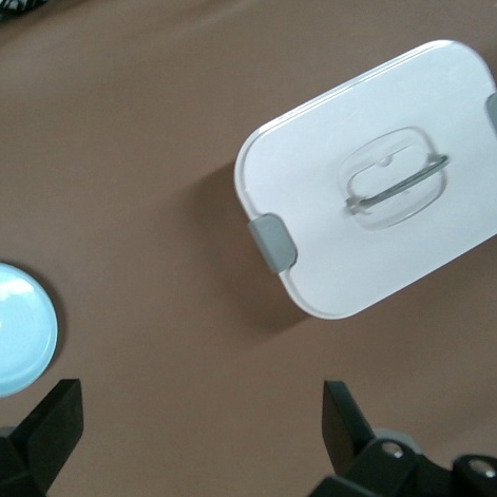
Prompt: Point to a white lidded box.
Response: (383, 255)

